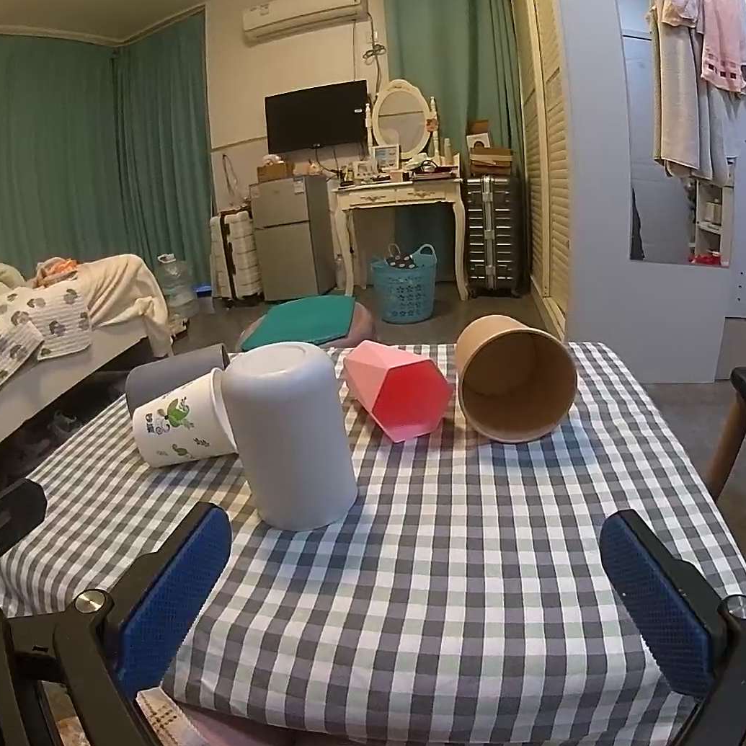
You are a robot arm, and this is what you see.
Relative to the brown paper cup @ (516, 379), tell me if the pink faceted cup @ (397, 393) is right or left in the image.

left

Would the robot find the pink faceted cup @ (397, 393) narrow enough for its fingers, which open to 0.038 m?

no

